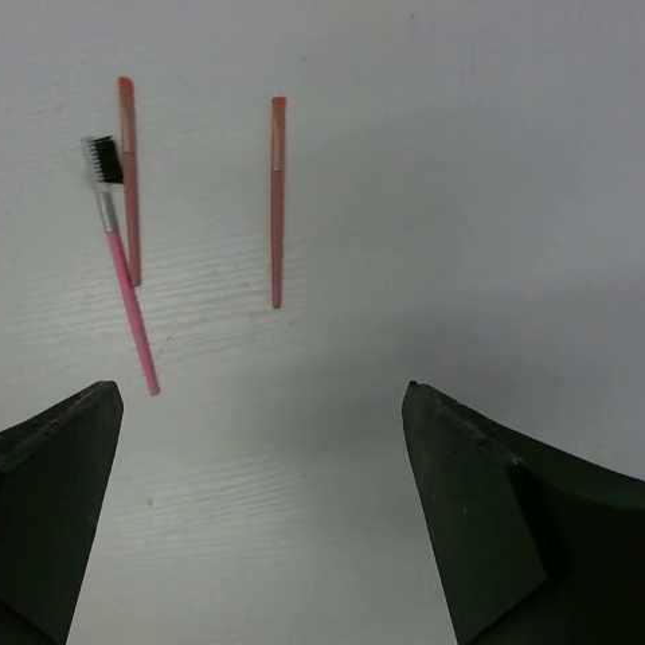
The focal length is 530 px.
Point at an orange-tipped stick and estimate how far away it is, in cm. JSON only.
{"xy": [124, 83], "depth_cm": 26.5}
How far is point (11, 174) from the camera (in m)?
0.272
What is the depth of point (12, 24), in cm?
27.2
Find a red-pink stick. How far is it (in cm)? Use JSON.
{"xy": [136, 321], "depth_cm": 26.5}
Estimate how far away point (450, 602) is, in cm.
11.3
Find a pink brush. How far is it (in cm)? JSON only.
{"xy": [106, 171], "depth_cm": 26.6}
